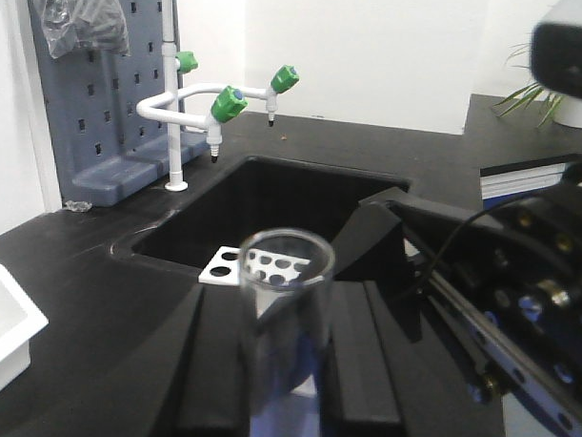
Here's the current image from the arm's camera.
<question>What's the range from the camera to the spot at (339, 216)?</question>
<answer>About 109.8 centimeters</answer>
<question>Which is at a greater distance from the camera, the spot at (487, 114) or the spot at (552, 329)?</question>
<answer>The spot at (487, 114)</answer>
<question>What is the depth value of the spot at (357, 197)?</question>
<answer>About 107.2 centimeters</answer>
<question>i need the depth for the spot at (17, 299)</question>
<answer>About 47.5 centimeters</answer>
